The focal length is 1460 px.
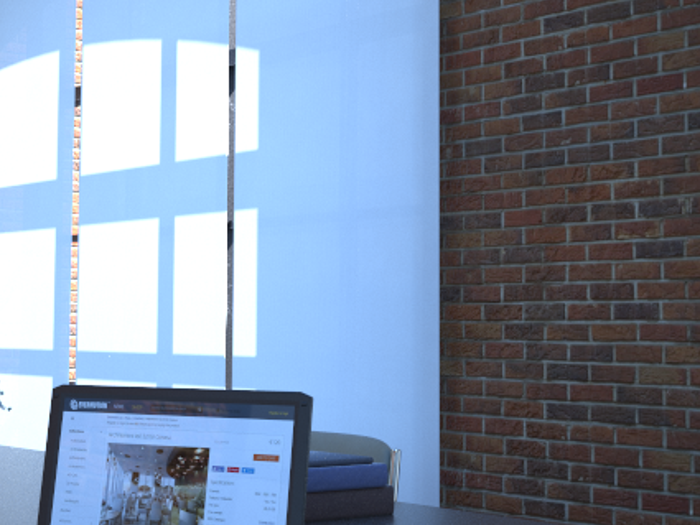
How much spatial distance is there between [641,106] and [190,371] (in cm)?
251

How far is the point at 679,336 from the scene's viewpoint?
4.66 meters

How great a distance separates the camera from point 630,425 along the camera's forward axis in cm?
479

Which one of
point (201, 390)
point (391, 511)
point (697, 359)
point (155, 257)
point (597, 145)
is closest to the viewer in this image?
point (201, 390)

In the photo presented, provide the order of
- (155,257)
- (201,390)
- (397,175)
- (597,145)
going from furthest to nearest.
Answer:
1. (155,257)
2. (397,175)
3. (597,145)
4. (201,390)

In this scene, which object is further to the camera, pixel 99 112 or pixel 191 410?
pixel 99 112

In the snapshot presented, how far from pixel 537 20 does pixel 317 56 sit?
1.08 metres

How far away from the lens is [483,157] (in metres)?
5.29

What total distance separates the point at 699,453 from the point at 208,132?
8.92 ft

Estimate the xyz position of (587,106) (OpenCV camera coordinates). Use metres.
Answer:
(0.79, -0.52, 4.96)

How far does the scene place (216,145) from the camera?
6.35 metres

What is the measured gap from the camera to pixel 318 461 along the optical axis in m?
2.81

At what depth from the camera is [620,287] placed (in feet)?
15.9

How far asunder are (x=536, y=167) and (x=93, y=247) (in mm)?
2734

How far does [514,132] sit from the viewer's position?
5186 millimetres

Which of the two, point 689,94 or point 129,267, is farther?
point 129,267

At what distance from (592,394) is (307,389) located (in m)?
1.35

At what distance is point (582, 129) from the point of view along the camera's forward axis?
497 cm

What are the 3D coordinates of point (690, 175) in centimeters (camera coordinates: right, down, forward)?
(105, -27, 465)

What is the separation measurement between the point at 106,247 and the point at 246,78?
1.28 meters

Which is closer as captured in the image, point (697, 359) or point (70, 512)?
point (70, 512)

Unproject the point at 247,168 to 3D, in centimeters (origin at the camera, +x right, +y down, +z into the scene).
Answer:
(-43, -40, 618)

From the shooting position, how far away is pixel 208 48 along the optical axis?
6.42 metres
